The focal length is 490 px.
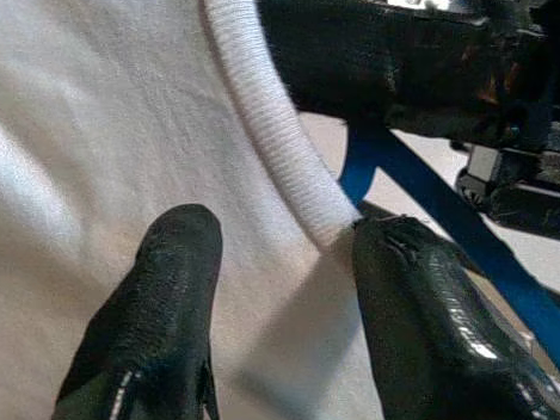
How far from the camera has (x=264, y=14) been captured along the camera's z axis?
0.317 ft

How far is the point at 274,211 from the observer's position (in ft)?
0.364

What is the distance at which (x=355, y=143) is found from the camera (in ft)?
0.380

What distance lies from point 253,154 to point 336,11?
1.29 inches

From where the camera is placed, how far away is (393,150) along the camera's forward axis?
0.115 metres

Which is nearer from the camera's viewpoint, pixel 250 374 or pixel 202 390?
pixel 202 390

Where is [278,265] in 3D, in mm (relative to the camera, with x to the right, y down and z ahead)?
(0, 13, 111)

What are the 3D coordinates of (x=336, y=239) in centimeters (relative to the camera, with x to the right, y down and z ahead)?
(1.1, 0.6, 10.2)

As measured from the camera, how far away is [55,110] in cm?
11.1

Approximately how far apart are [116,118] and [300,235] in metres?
0.050

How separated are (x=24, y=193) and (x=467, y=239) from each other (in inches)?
4.34

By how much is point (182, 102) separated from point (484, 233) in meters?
0.074

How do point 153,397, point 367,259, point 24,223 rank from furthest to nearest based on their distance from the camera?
1. point 24,223
2. point 367,259
3. point 153,397

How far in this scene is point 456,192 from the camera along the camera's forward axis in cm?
11.4

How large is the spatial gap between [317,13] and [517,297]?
0.077m

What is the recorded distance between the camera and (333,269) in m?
0.107

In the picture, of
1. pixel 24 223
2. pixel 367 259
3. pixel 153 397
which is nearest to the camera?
pixel 153 397

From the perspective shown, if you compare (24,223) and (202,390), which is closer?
(202,390)

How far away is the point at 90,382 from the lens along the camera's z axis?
0.194ft

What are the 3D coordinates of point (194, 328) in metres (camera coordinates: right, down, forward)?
(-0.012, 0.017, 0.069)

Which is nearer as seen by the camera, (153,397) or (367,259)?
(153,397)

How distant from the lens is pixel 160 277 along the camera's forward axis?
7.1cm

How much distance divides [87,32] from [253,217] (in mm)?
55
